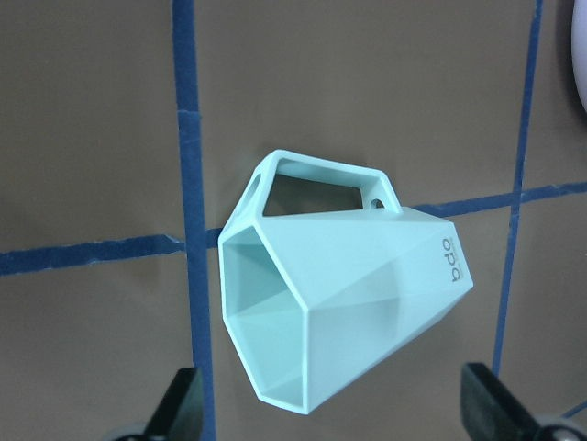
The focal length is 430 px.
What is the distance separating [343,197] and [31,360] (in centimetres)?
16.6

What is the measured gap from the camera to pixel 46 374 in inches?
7.15

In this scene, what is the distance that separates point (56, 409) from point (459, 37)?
29.1 centimetres

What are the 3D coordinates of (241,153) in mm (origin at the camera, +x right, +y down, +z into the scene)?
(-26, -33, 204)

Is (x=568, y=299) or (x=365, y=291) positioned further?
(x=568, y=299)

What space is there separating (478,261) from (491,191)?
51 mm

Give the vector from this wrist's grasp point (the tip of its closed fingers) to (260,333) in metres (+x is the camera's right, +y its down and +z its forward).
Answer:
(-0.031, -0.002, 0.054)

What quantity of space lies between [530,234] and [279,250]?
0.850 feet

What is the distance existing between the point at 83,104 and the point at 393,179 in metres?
0.168

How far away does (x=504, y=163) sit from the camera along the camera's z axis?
11.87 inches

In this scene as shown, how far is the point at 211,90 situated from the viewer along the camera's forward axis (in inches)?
7.54

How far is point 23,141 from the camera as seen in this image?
16.1 cm

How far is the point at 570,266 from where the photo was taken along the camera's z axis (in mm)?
376

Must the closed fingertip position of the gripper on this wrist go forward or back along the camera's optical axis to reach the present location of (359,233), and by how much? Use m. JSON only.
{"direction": "forward", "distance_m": 0.022}

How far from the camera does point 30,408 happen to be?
181 mm

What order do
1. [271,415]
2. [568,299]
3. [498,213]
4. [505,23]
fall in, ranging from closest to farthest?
[271,415]
[505,23]
[498,213]
[568,299]

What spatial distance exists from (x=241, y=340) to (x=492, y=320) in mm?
222

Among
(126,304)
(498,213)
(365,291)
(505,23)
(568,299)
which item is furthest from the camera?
(568,299)

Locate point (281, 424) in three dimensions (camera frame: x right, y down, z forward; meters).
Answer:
(-0.009, 0.120, 0.251)

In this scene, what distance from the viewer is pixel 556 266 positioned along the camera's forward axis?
36.4cm

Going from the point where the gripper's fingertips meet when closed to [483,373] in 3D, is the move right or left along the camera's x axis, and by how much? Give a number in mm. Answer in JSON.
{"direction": "right", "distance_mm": 47}

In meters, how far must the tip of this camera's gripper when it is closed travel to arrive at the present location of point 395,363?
0.147

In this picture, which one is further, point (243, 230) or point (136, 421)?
point (136, 421)

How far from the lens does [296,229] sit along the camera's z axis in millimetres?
170

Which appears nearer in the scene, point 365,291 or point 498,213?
point 365,291

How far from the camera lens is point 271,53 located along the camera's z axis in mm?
202

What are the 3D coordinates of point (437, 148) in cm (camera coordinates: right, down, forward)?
(8.9, -4.6, 26.7)
